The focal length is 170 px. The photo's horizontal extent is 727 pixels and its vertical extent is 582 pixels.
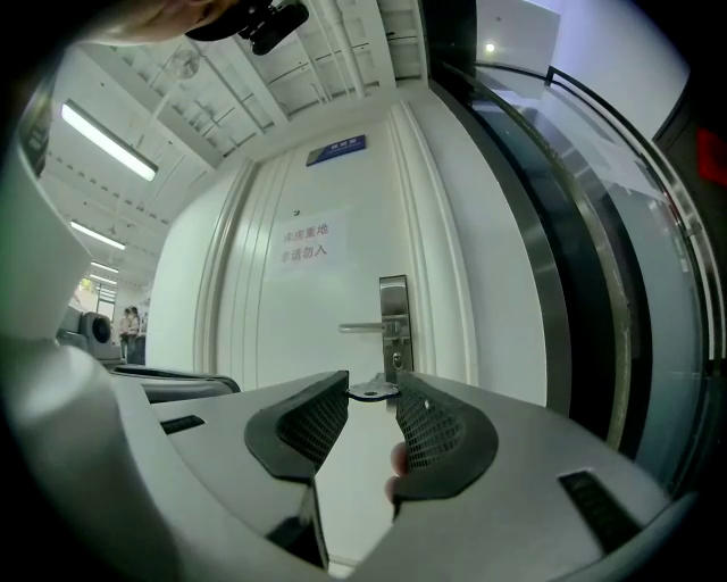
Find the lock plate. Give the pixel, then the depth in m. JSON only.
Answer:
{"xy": [393, 323], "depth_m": 0.399}

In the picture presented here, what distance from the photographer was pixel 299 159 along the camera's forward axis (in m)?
0.73

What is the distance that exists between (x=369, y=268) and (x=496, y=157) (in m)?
0.53

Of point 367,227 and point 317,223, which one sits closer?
point 367,227

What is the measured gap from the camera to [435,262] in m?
0.38

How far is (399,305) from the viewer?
0.41 meters

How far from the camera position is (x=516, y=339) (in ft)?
0.95

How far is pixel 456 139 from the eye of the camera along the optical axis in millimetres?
479

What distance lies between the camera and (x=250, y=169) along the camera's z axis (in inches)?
31.93

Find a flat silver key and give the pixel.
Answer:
(372, 391)

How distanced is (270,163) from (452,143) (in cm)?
97.2

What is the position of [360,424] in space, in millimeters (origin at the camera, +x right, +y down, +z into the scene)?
(-13, 337, 359)

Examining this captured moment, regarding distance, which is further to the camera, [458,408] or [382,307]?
[382,307]

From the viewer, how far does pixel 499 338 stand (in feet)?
0.99

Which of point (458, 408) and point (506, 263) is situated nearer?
point (458, 408)

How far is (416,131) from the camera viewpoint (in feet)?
1.65

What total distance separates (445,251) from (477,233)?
10.9 cm

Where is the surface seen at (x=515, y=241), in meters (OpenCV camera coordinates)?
(0.373, -0.117, 0.342)

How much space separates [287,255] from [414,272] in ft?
1.40
